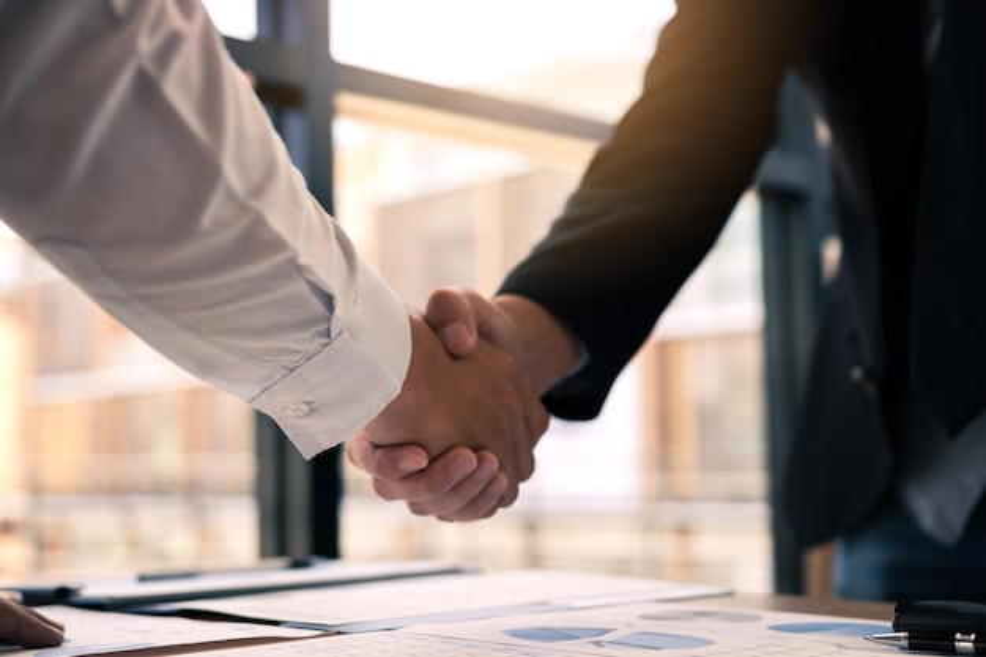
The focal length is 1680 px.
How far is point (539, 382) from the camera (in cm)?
106.8
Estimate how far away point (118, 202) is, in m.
0.710
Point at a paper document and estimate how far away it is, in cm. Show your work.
Position in the image: (443, 599)
Edge pixels: (155, 608), (722, 590)
Apparent size = √((722 − 155)² + (608 − 590)²) = 567 px
Physical size ≈ 31.3 cm
Depth = focal length × physical size / apparent size = 1680 × 31.3 / 567 = 92.7 cm
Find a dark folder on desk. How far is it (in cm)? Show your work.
Position in the image: (229, 582)
Edge pixels: (11, 588), (468, 569)
Apparent size = √((468 − 11)² + (588 − 569)²) = 457 px
Physical size ≈ 27.0 cm
Depth = focal length × physical size / apparent size = 1680 × 27.0 / 457 = 99.3 cm
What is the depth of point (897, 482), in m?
1.121
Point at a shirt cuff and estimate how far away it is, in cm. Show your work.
Position in the image: (345, 372)
Edge pixels: (292, 441), (399, 300)
Apparent size = √((399 − 292)² + (441 − 300)²) = 177 px
Physical size ≈ 8.9 cm
Depth = focal length × physical size / apparent size = 1680 × 8.9 / 177 = 84.5 cm
